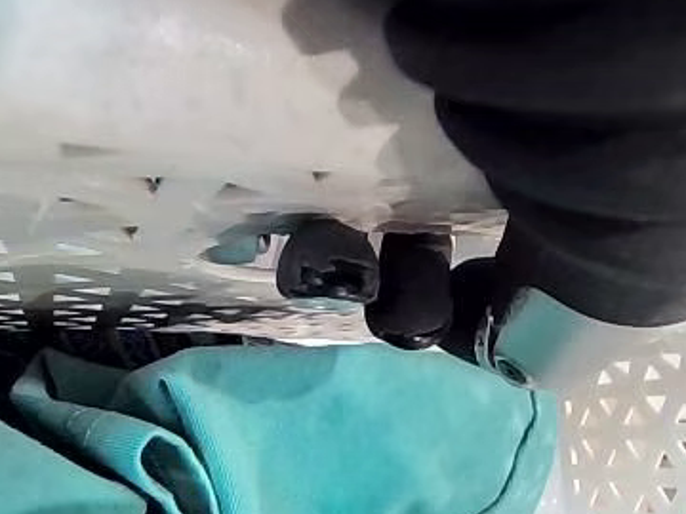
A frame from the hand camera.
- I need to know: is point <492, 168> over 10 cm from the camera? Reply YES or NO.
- NO
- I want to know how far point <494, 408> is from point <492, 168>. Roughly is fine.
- around 10 cm
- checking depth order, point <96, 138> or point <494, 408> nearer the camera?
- point <96, 138>
